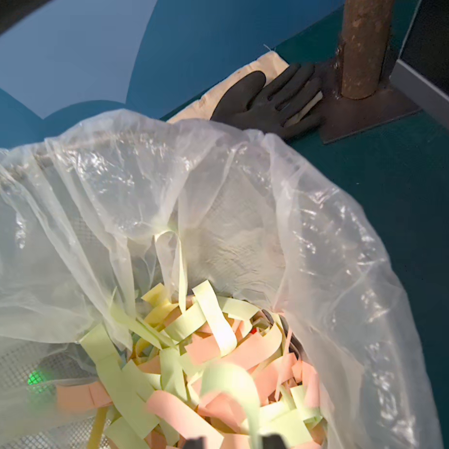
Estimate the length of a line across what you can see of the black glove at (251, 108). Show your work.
Real size ≈ 14.8 cm
Edge pixels: (211, 116), (312, 98)
Apparent size = √((312 − 211)² + (116 − 98)²) = 103 px
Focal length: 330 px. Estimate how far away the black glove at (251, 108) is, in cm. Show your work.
Depth = focal length × real size / apparent size = 330 × 14.8 / 103 = 47.4 cm
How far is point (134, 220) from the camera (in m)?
0.184
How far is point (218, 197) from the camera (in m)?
0.167
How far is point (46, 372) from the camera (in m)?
0.242
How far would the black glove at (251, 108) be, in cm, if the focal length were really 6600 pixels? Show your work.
Depth = focal length × real size / apparent size = 6600 × 14.8 / 103 = 948.3 cm
